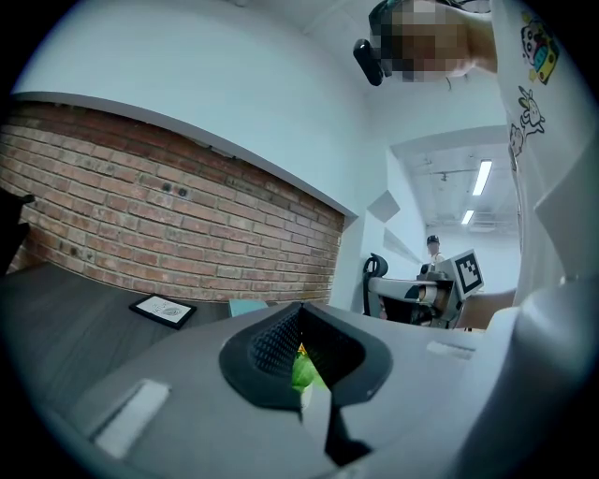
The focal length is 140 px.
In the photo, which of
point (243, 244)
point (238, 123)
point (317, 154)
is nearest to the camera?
point (238, 123)

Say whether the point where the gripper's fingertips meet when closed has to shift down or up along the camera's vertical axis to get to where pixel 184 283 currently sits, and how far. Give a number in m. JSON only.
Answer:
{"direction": "down", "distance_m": 0.143}

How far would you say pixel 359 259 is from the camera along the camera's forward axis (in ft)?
3.179

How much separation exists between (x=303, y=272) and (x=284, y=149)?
2.336 ft

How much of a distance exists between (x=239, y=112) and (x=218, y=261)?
649 millimetres

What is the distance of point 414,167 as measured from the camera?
218.5 cm

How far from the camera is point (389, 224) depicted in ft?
4.819

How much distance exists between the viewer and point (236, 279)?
623 mm

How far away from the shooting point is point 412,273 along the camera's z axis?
3.535 meters

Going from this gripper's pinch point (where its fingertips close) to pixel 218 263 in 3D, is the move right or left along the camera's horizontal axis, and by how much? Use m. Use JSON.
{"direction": "left", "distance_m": 0.378}

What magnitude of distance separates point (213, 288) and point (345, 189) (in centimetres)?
96.9

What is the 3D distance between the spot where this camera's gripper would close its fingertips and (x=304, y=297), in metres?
0.873

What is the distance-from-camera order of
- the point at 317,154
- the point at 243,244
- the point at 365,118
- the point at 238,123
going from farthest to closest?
the point at 365,118 > the point at 317,154 > the point at 243,244 > the point at 238,123

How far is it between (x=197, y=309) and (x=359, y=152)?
58.61 inches

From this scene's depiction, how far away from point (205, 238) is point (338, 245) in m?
0.911

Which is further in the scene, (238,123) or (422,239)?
(422,239)

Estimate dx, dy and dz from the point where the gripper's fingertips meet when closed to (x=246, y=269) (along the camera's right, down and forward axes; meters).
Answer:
(-0.277, 0.106, 0.546)

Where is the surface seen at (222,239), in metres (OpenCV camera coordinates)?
(-0.353, 0.008, 0.580)

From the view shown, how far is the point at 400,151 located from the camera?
1.037 m

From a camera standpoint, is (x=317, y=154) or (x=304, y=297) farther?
(x=304, y=297)

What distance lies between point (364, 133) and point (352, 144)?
37.0cm

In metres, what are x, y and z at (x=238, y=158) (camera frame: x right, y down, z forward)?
(-0.304, -0.378, 0.592)

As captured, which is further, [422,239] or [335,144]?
[422,239]

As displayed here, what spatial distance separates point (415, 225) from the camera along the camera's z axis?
8.899ft

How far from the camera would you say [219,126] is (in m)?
0.410

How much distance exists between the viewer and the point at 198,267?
517 millimetres

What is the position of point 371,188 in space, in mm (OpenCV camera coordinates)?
(531, -375, 990)
